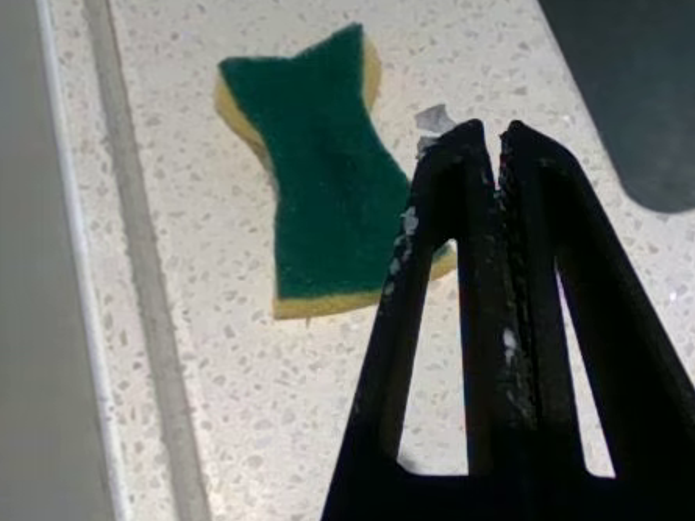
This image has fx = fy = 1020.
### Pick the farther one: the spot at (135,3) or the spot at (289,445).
the spot at (135,3)

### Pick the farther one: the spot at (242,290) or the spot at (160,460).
the spot at (242,290)

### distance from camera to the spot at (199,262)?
37.2 cm

